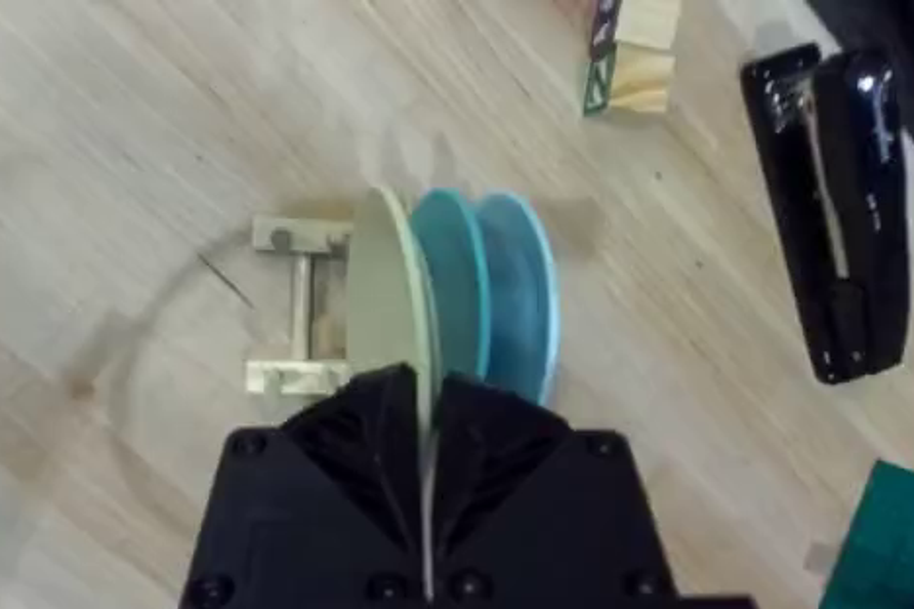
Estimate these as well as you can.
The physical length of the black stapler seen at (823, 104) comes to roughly 7 in.
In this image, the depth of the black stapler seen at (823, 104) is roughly 13 in.
